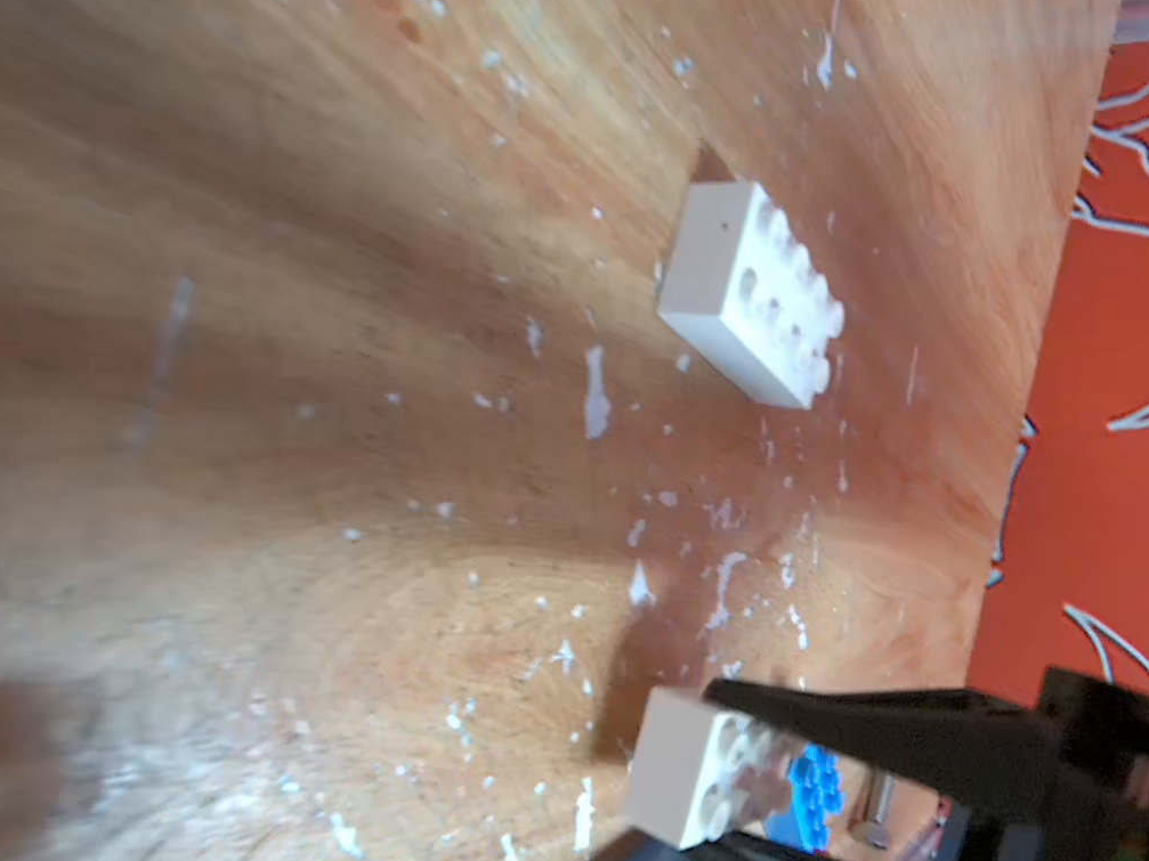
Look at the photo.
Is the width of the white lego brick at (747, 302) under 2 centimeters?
no
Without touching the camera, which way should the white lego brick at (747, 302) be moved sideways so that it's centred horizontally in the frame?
left
